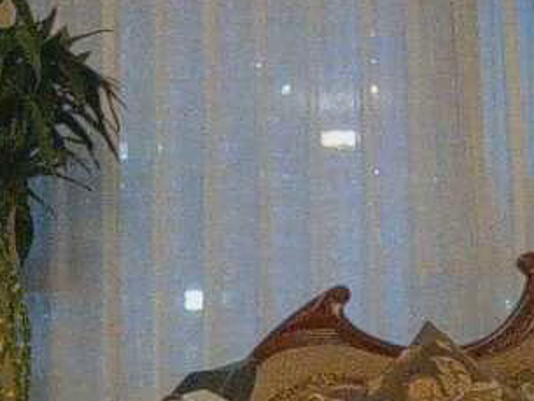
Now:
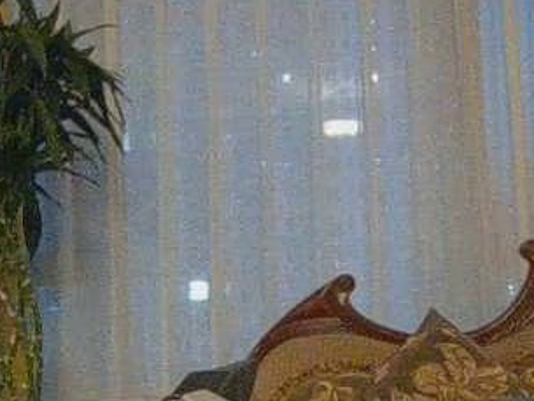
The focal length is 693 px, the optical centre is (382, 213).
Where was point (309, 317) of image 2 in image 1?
[303, 328]
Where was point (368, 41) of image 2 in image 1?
[367, 51]
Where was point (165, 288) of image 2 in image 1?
[158, 296]
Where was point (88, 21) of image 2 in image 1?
[85, 26]
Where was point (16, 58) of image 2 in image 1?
[11, 62]
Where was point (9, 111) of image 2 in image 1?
[2, 114]
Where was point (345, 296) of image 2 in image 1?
[340, 307]
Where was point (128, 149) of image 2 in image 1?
[123, 156]
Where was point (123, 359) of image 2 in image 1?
[114, 369]
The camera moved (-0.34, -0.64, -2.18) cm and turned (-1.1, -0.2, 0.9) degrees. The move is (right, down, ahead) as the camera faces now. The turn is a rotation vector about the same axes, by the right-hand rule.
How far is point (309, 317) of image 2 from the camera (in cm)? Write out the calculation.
Same point in image 1: (303, 328)
Lens distortion: small
Without the rotation = (303, 328) rotated by (1.1, 0.2, -0.9) degrees = (307, 316)
Parallax in x = 307 - 309 = -2 px, too small to triangulate
Estimated depth ~ 195.7 cm
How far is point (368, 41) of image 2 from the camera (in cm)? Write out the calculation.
Same point in image 1: (367, 51)
Lens distortion: small
Without the rotation = (367, 51) rotated by (1.1, 0.2, -0.9) degrees = (367, 37)
Parallax in y = 37 - 41 = -4 px, too small to triangulate
Estimated depth ~ 268.9 cm
